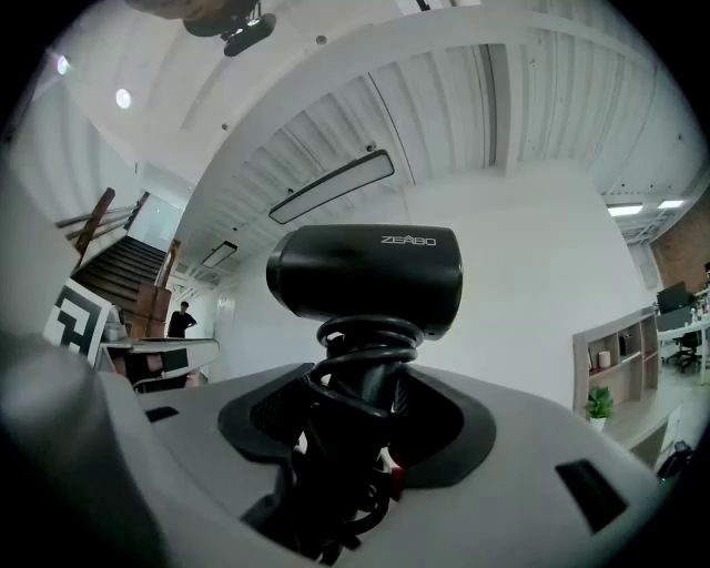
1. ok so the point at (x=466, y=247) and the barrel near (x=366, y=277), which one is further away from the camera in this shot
The point at (x=466, y=247).
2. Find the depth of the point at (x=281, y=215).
About 1.446 m.
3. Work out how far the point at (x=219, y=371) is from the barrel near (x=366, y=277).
About 3.744 m.
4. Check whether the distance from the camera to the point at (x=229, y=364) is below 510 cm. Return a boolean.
True
